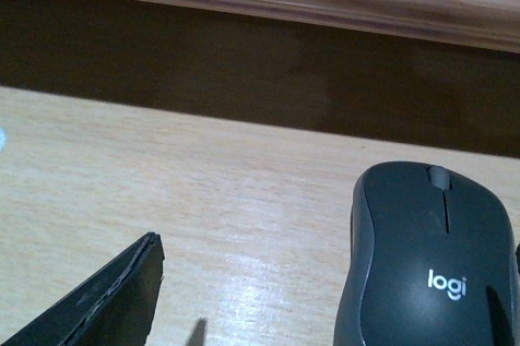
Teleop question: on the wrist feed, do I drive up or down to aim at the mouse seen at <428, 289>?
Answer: Down
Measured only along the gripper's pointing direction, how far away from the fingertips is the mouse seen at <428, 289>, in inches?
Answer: 0.4 in
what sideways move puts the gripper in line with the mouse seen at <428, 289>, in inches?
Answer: 1.1 in right
